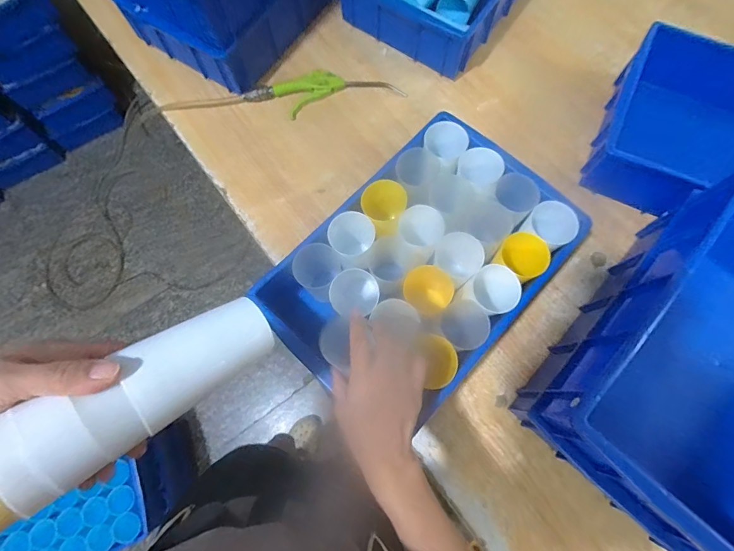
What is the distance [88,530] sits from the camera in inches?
35.40

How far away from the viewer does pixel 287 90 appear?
2.296 ft

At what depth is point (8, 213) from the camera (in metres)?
1.41

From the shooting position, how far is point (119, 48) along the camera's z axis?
73.5cm

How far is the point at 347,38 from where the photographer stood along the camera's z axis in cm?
75.6

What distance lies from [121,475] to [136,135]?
1324 millimetres

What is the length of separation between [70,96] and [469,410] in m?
1.89

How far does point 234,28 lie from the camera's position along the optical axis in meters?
0.60

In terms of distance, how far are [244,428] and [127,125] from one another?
133.4cm

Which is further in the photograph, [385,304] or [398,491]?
[385,304]

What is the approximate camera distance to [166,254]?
1.41m

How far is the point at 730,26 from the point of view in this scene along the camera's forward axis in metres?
0.77

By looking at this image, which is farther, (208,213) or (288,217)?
(208,213)

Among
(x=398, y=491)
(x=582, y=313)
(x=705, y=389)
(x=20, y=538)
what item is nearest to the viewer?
(x=398, y=491)

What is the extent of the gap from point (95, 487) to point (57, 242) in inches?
37.48

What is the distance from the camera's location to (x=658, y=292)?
444 millimetres

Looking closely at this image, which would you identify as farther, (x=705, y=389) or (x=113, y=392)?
(x=705, y=389)

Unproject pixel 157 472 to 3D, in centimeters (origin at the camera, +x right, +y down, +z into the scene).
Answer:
(-56.9, 53.6, 101.5)

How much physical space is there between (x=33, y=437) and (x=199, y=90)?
68.5 cm

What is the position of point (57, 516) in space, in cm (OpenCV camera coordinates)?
(-74.4, 57.9, 89.7)

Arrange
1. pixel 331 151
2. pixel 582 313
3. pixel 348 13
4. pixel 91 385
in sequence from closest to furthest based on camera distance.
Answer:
1. pixel 91 385
2. pixel 582 313
3. pixel 331 151
4. pixel 348 13

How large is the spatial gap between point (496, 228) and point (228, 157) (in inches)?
18.42

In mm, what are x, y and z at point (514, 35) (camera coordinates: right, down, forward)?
(302, -491, 764)
